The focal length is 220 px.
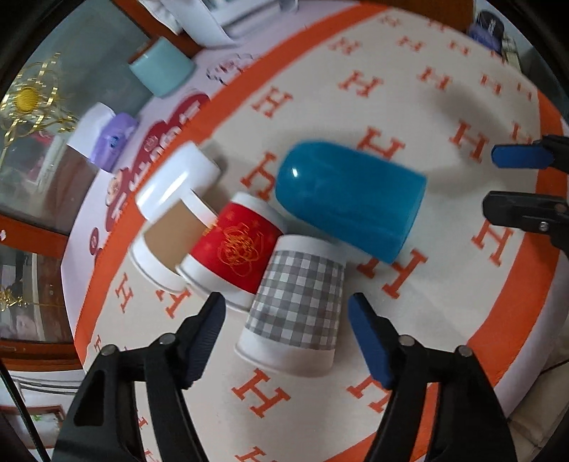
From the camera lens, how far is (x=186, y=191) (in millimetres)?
190

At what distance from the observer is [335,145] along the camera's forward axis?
0.146m

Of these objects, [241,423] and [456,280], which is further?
[241,423]

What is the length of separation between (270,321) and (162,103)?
0.495 meters

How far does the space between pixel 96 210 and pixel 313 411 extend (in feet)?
1.798

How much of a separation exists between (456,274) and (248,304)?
0.176 m

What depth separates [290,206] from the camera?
6.39 inches

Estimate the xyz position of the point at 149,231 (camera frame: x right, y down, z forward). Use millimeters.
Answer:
(-121, -9, 172)

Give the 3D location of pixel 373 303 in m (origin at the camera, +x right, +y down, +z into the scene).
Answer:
(0.074, 0.051, 0.164)

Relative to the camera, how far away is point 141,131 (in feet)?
1.168

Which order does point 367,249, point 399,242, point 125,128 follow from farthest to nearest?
1. point 125,128
2. point 367,249
3. point 399,242

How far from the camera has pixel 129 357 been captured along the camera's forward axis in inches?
2.49

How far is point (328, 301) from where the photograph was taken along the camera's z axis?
0.129 metres

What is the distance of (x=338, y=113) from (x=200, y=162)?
15.9cm

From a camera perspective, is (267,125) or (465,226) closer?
(465,226)

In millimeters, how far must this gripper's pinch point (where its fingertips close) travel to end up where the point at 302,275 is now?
19

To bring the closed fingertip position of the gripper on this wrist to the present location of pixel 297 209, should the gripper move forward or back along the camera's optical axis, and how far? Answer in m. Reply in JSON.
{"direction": "forward", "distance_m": 0.030}

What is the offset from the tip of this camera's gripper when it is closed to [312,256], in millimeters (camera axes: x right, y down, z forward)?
(18, -25, 4)

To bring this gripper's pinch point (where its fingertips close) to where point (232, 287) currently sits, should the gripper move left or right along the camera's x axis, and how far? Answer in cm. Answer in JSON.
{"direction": "left", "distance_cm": 3.5}

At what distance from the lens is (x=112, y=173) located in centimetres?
36.2

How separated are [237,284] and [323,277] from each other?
2.31 inches

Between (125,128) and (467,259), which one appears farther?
(125,128)

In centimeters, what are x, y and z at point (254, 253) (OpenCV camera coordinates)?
(-2.0, 0.9, 15.3)

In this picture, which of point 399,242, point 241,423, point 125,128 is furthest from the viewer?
point 125,128

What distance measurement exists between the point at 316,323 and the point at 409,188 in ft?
0.329

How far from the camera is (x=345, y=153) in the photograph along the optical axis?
139 mm

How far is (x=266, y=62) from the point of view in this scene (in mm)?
274
